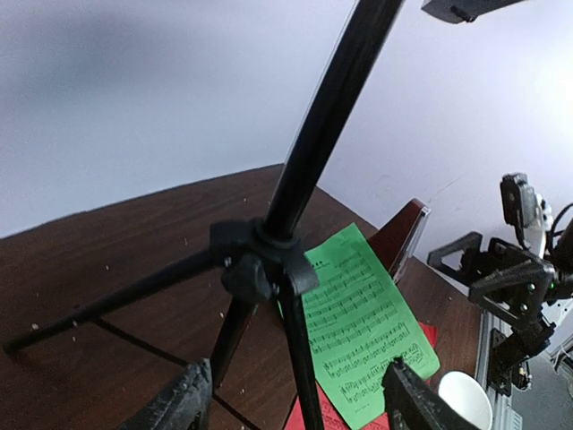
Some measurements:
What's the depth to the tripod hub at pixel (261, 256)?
15.5 centimeters
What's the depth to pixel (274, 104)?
70.1 centimeters
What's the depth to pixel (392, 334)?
44.5 centimeters
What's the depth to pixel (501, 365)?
48.4 centimeters
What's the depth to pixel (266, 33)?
53.3 centimeters
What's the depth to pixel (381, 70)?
71.1 centimeters
